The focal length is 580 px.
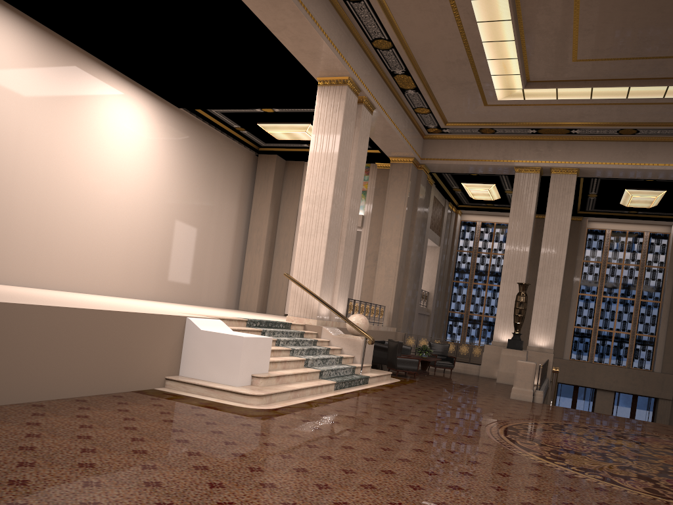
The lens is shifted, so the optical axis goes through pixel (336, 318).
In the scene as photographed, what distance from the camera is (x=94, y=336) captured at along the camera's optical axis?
21.1 feet

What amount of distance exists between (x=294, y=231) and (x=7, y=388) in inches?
593

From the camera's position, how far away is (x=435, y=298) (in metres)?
23.3

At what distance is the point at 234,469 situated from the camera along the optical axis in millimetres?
4352

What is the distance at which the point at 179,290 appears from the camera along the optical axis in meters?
17.1

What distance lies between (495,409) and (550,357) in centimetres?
745

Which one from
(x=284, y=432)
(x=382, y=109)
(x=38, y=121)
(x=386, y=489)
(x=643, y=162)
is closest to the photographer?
(x=386, y=489)

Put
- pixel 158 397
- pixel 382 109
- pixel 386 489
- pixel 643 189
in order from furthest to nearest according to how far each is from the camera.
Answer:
pixel 643 189 → pixel 382 109 → pixel 158 397 → pixel 386 489

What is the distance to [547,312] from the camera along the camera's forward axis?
16885mm

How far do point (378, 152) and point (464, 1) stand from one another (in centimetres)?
750

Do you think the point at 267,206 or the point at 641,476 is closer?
the point at 641,476

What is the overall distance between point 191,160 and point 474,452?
532 inches

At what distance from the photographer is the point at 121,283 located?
14.8 meters

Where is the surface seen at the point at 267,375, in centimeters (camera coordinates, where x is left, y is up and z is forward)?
(96, -78, 804)

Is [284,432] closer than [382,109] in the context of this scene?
Yes

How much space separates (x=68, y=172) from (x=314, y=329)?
652cm

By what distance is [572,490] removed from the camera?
5.07 m

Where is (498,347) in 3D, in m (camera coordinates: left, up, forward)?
(-4.77, -0.84, 17.06)

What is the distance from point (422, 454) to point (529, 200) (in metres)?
13.4

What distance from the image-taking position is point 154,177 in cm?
1546

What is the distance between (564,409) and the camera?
444 inches

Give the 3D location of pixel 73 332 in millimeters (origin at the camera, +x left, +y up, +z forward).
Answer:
(2786, -142, 6129)

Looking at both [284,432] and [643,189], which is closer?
[284,432]
